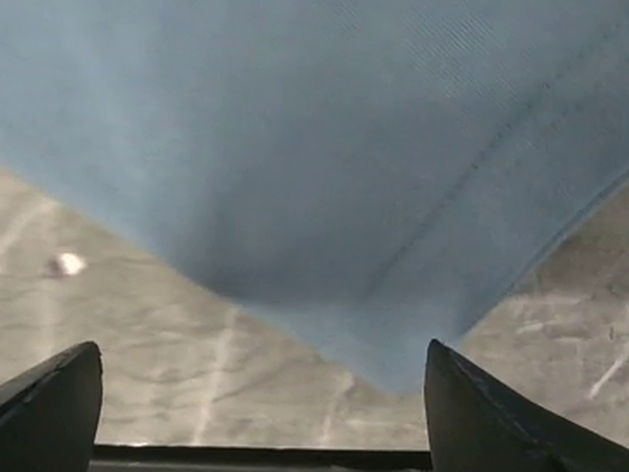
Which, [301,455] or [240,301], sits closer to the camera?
[240,301]

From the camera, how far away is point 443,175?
0.15 m

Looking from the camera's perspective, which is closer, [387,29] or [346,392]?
[387,29]

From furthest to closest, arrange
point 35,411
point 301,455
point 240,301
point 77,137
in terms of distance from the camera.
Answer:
1. point 301,455
2. point 240,301
3. point 77,137
4. point 35,411

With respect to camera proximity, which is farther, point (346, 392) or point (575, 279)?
point (346, 392)

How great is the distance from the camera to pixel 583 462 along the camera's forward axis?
82 mm

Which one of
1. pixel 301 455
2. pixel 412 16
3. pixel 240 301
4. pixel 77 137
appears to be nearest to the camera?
pixel 412 16

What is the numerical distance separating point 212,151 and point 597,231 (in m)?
0.09

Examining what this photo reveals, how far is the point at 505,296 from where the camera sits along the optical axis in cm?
16.8

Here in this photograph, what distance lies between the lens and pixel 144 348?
0.625 feet

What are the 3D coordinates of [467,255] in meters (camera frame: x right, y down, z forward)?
(0.036, 0.005, 0.163)

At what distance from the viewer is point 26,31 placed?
0.472ft

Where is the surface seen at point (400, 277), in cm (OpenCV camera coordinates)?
(2.1, 1.1, 16.8)

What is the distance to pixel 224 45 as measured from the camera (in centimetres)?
14.2

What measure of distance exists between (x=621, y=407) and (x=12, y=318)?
0.568 feet

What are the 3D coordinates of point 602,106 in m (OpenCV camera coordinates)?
(0.058, -0.026, 0.141)

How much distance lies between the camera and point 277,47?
0.14 metres

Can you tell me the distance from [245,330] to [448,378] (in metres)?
0.07

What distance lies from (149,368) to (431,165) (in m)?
0.10

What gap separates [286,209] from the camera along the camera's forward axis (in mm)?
161

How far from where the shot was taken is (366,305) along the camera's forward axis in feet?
0.57

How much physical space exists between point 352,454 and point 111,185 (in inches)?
4.35

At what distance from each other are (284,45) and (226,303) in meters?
0.07
